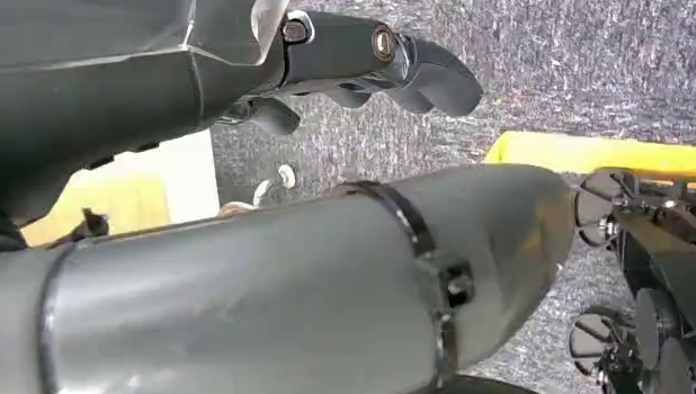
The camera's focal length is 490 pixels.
Operator: The surface at (657, 215) is how far from the camera in millimeters?
Robot: 438
Operator: How far is the surface at (133, 179) from me, looking through this camera in millimeters?
Robot: 862
Operator: Find the distance between the surface at (314, 164) and the surface at (133, 179). Measure in millimeters.
Robot: 329
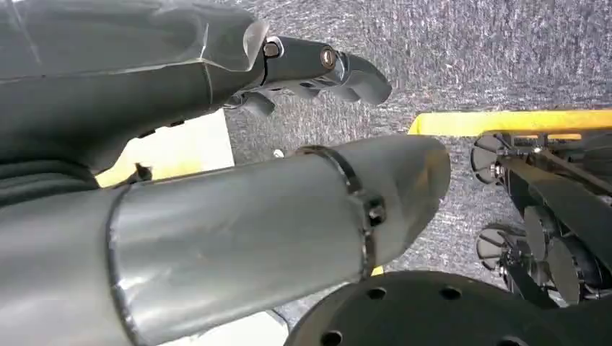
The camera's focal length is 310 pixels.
Operator: The surface at (545, 192) is how far from the camera in millimeters?
Robot: 290
Operator: How far is the surface at (524, 125) from me, looking through this camera in millimeters?
Robot: 451
Operator: Find the distance between the surface at (436, 24) and the surface at (341, 331). Measure in millimeters.
Robot: 514
